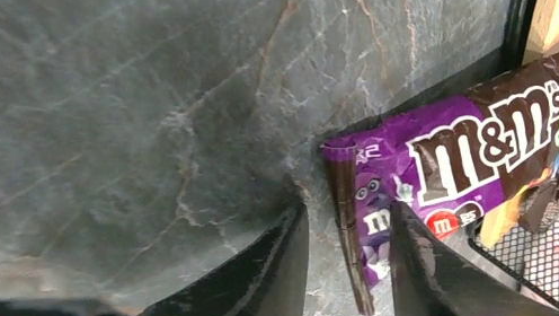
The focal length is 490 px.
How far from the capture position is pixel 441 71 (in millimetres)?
162

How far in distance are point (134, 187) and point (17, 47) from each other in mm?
38

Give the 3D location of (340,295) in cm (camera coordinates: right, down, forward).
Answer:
(2.6, 5.7, 20.1)

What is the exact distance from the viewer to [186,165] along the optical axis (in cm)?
11.5

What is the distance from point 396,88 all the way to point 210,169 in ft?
0.22

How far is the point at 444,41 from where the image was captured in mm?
155

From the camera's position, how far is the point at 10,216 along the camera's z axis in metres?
0.10

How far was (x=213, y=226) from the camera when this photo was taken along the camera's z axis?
132 millimetres

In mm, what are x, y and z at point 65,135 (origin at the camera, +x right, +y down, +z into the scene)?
(-38, -4, 95)

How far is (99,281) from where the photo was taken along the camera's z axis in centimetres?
11.8

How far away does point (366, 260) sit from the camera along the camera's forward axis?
15.5 cm

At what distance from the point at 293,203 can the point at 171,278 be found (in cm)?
4.0

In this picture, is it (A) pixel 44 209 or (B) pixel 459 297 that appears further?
(A) pixel 44 209

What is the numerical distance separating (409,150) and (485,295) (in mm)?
71

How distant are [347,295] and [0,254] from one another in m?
0.14

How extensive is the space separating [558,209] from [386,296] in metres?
0.11

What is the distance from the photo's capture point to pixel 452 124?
0.15 m

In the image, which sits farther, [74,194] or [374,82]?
[374,82]

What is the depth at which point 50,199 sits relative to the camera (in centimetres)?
9.9

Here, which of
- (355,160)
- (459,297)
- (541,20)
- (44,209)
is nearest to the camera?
(459,297)

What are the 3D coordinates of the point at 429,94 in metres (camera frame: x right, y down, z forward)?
(0.053, -0.022, 0.165)

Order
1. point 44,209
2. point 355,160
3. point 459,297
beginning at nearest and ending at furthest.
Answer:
point 459,297, point 44,209, point 355,160

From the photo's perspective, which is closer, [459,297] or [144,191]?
[459,297]
